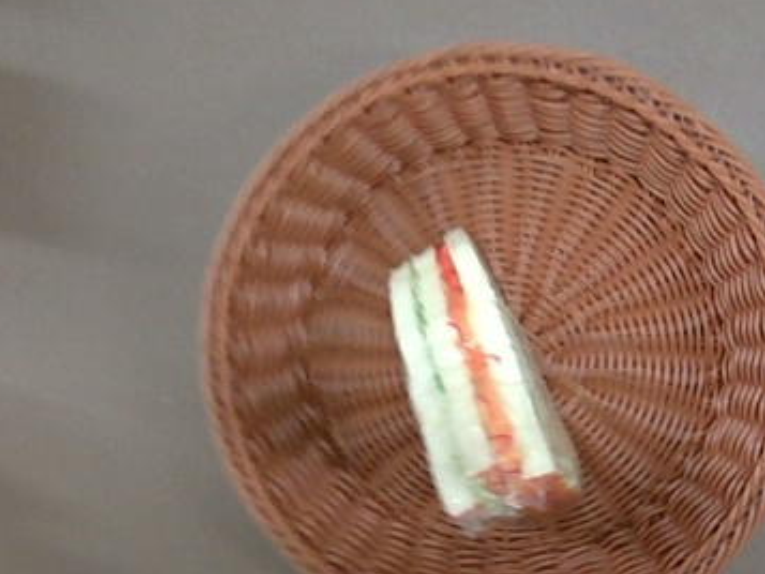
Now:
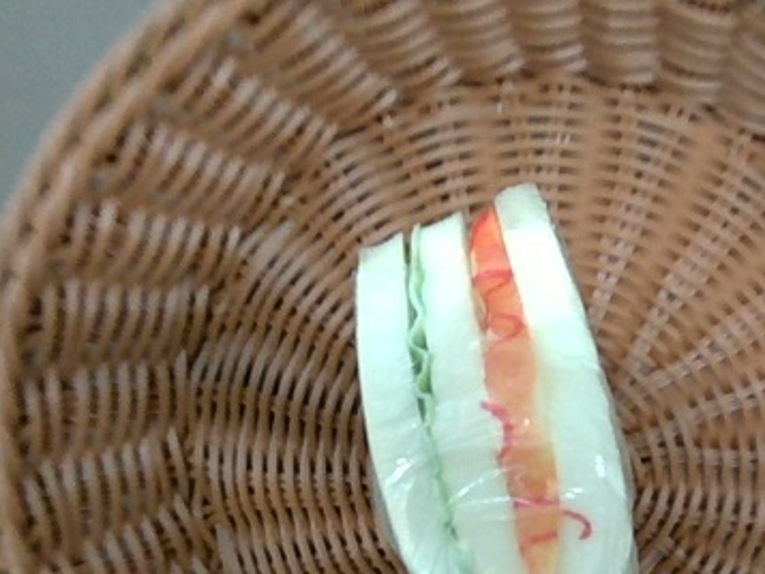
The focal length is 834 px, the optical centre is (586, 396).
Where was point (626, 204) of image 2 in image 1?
[531, 205]
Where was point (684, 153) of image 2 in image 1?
[558, 173]
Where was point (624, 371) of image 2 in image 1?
[542, 295]
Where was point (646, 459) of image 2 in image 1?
[560, 341]
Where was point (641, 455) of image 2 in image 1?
[557, 340]
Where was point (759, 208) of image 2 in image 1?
[603, 197]
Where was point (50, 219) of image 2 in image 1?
[236, 252]
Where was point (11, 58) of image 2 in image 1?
[181, 171]
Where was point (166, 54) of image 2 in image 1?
[285, 163]
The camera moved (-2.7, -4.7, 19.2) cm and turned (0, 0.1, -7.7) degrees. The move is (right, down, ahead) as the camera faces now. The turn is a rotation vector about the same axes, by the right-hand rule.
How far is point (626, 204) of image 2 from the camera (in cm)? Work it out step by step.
Match in image 1: (531, 205)
Lens distortion: small
Without the rotation = (531, 205) rotated by (0, -0.1, 7.7) degrees = (556, 199)
Disparity in x = 556 − 626 = -70 px
Pixels from centre = 556 − 586 = -30 px
Depth = (focal length × move right − pixels from centre × move ahead) / disparity = (834 × (-2.7) − (-30) × 19.2) / (-70) = (-2251.8 − (-576)) / (-70) = -1675.8 / (-70) = 23.9 cm
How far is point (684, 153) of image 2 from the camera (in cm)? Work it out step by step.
Match in image 1: (558, 173)
Lens distortion: small
Without the rotation = (558, 173) rotated by (0, -0.1, 7.7) degrees = (587, 171)
Disparity in x = 587 − 684 = -97 px
Pixels from centre = 587 − 586 = 1 px
Depth = (focal length × move right − pixels from centre × move ahead) / disparity = (834 × (-2.7) − 1 × 19.2) / (-97) = (-2251.8 − 19.2) / (-97) = -2271 / (-97) = 23.4 cm
